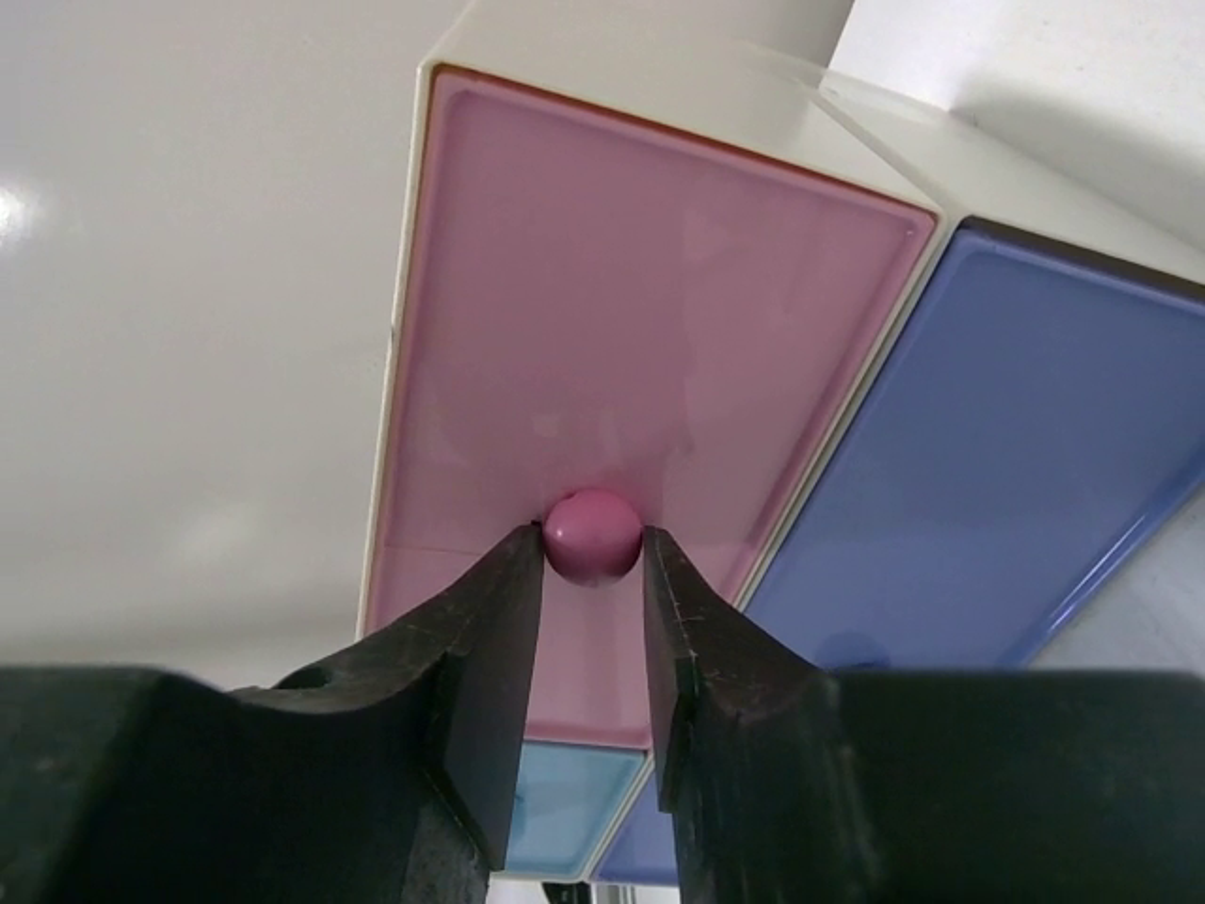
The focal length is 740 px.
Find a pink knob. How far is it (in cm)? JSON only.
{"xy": [592, 528], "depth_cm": 13.5}
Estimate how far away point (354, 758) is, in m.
0.05
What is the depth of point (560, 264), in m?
0.11
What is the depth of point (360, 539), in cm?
61.3
